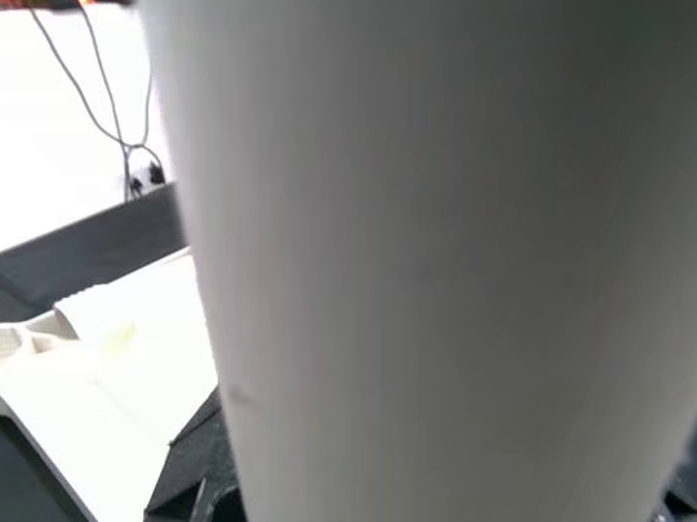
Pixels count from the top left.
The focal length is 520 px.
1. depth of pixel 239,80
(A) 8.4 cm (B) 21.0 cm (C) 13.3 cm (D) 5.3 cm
D
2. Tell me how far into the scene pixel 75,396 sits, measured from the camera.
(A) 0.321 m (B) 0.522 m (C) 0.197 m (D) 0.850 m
A
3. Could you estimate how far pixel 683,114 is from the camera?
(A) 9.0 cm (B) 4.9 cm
B
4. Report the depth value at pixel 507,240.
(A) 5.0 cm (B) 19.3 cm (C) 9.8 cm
A
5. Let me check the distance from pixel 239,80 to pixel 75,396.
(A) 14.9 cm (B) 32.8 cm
B
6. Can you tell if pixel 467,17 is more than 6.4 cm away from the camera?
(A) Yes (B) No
B
